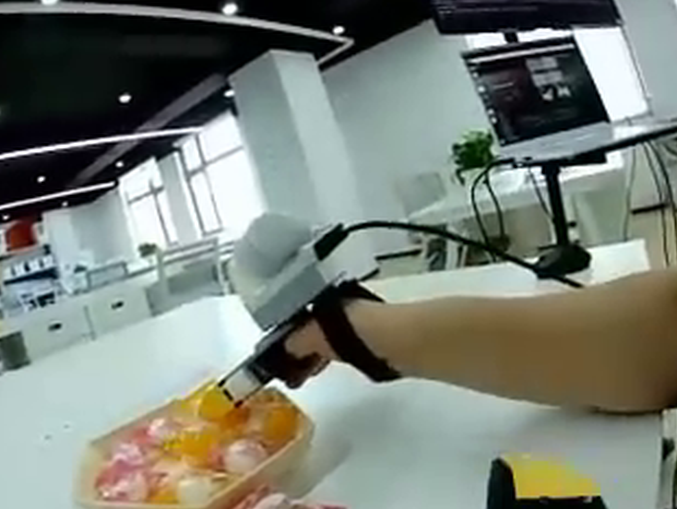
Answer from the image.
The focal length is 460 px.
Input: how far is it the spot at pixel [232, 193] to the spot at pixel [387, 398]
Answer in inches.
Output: 207.1 in
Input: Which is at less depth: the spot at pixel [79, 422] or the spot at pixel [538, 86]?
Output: the spot at pixel [79, 422]
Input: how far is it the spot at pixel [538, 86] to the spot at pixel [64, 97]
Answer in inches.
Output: 177.9 in
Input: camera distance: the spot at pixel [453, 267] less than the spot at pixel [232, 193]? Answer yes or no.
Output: yes
